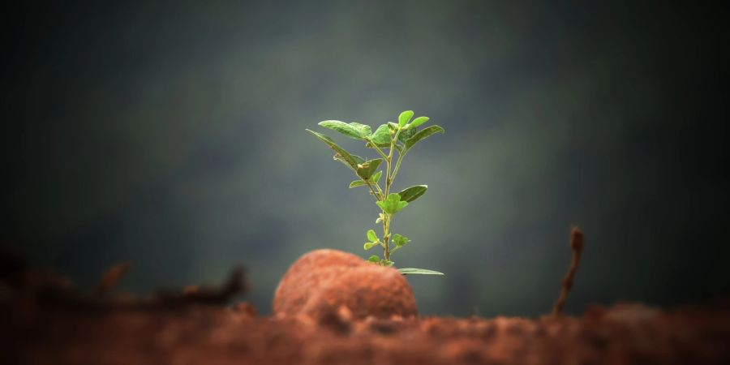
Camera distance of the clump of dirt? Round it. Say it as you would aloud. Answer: Twenty centimetres
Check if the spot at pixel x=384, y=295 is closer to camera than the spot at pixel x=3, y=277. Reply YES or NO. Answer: NO
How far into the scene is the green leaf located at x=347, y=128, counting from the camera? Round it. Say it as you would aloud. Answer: Twenty-nine centimetres
